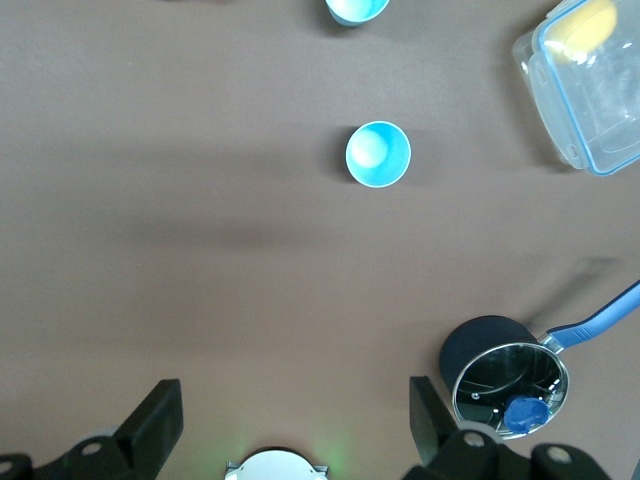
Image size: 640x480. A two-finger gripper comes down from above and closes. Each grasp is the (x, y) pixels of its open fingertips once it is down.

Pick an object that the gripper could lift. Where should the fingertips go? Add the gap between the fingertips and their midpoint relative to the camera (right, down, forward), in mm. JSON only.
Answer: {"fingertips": [[356, 184], [409, 137]], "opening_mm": 90, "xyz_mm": [78, -103, 501]}

